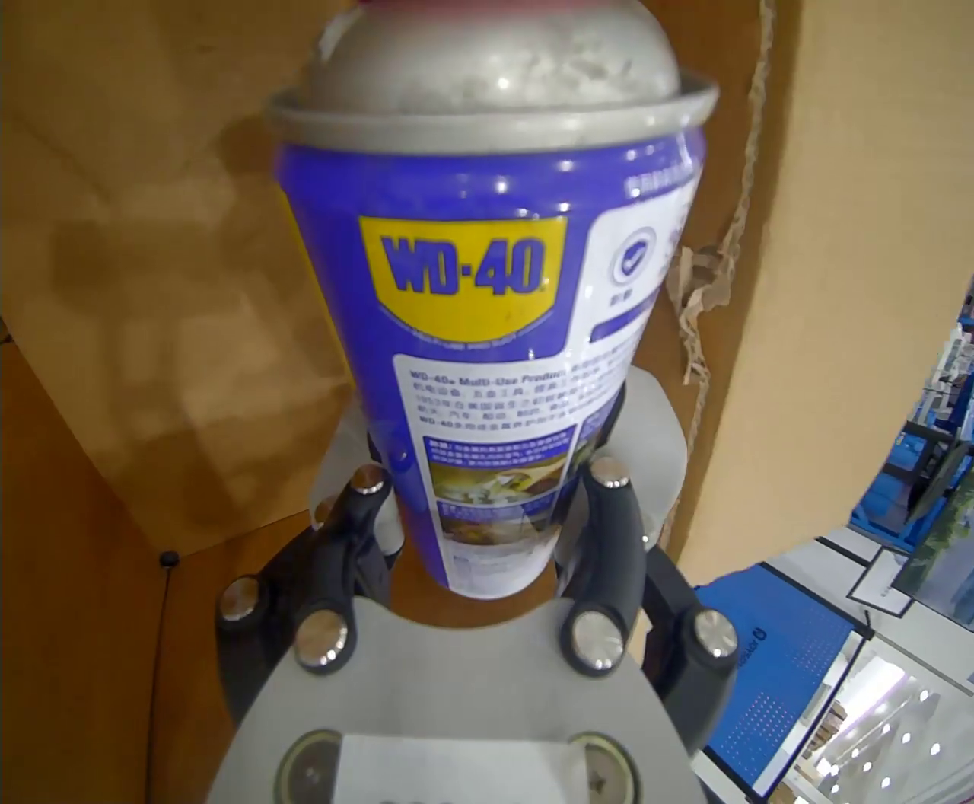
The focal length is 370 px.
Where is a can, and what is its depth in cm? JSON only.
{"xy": [488, 177], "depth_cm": 4.4}
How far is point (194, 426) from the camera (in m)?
0.191
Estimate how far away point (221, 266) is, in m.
0.170
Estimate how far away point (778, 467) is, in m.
0.151
